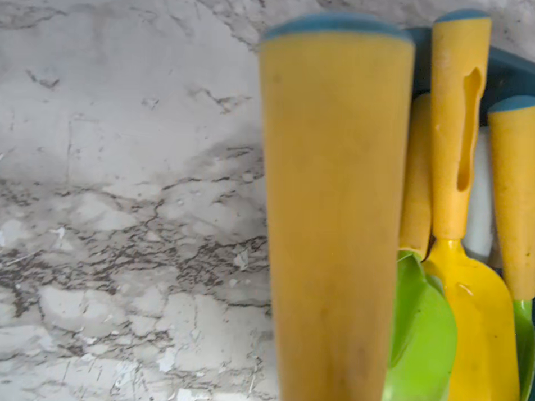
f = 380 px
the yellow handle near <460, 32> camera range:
17 cm
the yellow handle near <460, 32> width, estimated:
2 cm
